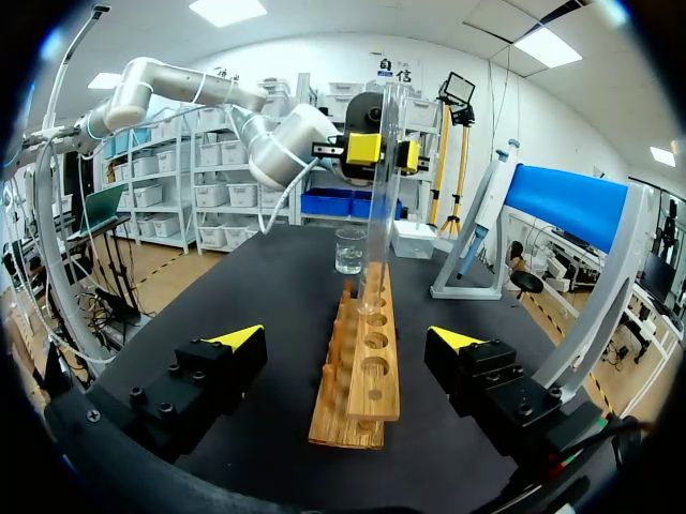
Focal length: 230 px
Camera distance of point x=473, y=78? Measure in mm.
1719 mm.
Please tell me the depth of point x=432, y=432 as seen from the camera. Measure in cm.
The camera is 16.2 cm from point x=432, y=432.
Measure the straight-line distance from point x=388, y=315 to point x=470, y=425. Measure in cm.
About 16.3 cm.
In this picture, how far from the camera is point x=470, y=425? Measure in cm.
Depth: 16.0 cm.
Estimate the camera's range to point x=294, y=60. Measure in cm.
Around 181.5 cm.
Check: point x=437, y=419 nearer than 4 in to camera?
no
